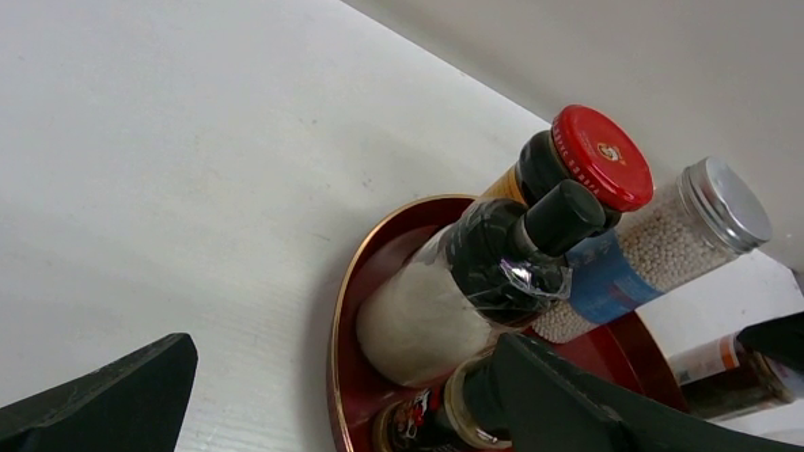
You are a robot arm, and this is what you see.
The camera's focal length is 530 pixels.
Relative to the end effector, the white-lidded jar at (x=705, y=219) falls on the right.
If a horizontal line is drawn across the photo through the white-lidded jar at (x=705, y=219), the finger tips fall below it.
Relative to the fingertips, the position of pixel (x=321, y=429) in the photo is lower.
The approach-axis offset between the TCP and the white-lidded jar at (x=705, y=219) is 12.8 cm.
